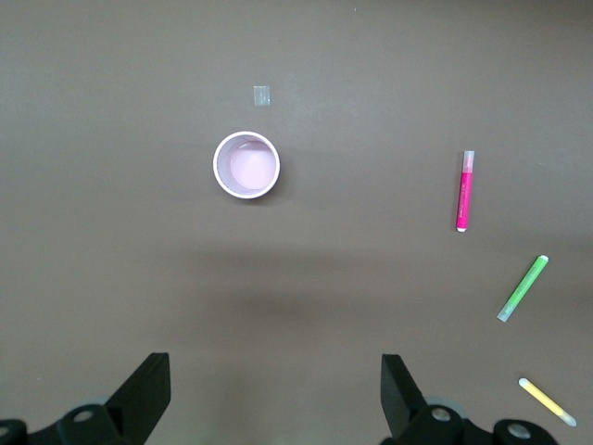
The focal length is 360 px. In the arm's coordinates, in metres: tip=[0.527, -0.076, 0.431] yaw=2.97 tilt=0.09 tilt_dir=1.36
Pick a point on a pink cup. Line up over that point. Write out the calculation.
Pink cup: pixel (246, 166)
Where the gripper would land: (294, 216)
Error right in the picture ≈ -0.073 m
Error up in the picture ≈ 0.084 m
Picture right, in the arm's axes = (cos(yaw), sin(yaw)) = (cos(2.97), sin(2.97)) = (-0.985, 0.171)
Picture up, in the arm's axes = (-sin(yaw), cos(yaw)) = (-0.171, -0.985)
Move = error right · picture right + error up · picture up = -0.073 · (-0.985, 0.171) + 0.084 · (-0.171, -0.985) = (0.058, -0.095) m
New position = tip + move = (0.527, -0.076) + (0.058, -0.095) = (0.585, -0.171) m
Length of the move = √(0.058² + (-0.095)²) = 0.111 m
Lined up before moving (within 0.02 m)? 0.111 ≥ 0.02, so no
